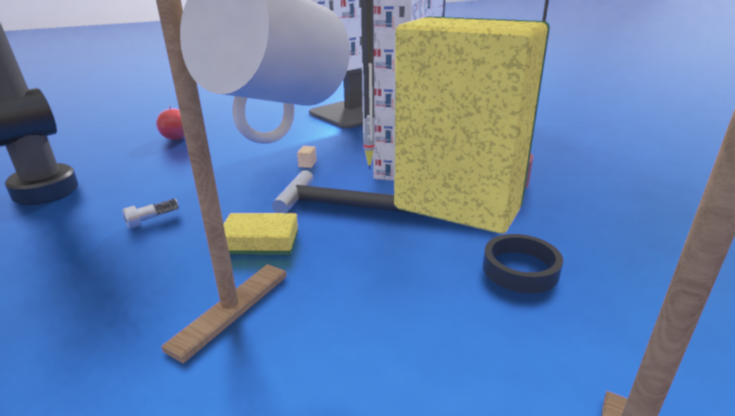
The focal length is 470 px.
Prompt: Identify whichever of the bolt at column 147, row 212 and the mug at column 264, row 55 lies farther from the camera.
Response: The bolt

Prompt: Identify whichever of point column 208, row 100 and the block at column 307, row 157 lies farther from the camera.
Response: Point column 208, row 100

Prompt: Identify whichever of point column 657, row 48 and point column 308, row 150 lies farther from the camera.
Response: Point column 657, row 48

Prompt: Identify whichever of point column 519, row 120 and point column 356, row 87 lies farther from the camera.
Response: Point column 356, row 87

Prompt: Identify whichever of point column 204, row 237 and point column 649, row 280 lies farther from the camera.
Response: Point column 204, row 237

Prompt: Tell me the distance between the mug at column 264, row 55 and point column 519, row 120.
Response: 18.2 cm

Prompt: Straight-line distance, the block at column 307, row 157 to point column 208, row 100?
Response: 56.7 cm

